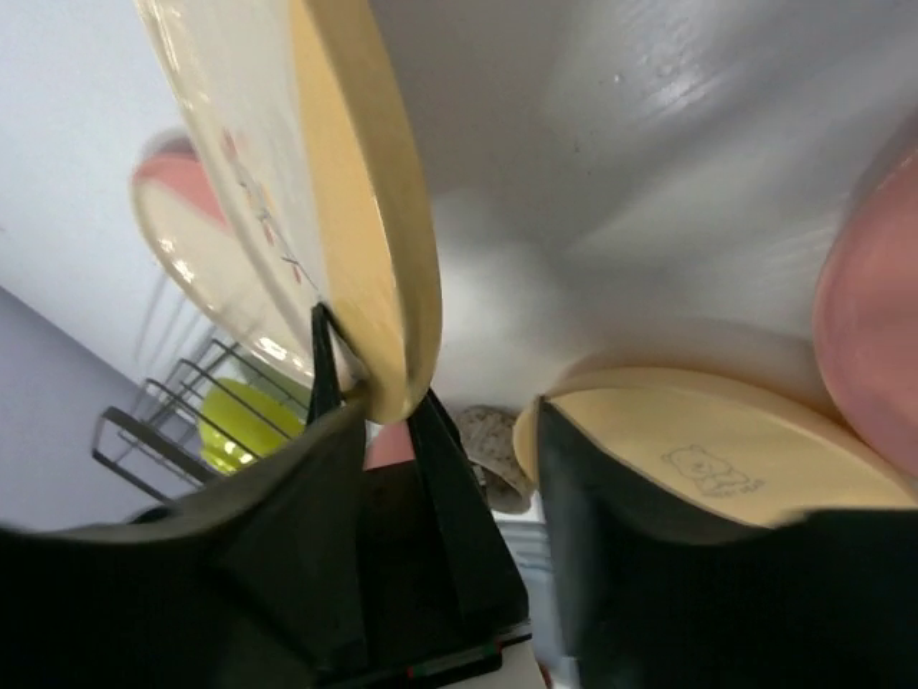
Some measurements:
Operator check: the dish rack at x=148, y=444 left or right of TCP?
Left.
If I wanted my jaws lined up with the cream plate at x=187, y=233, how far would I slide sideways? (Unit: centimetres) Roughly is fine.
For the cream plate at x=187, y=233: 18 centimetres to the left.
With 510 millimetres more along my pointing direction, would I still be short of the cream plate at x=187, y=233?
No.
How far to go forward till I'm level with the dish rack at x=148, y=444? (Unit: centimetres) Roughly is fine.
Roughly 11 centimetres ahead of the tips.
